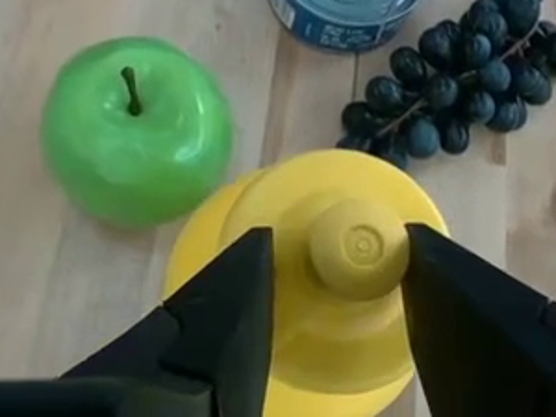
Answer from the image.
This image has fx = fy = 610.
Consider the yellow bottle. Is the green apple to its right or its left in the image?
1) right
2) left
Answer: 2
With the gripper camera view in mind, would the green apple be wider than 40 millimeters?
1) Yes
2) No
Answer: 1
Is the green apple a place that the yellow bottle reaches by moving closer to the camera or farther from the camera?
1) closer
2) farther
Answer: 2
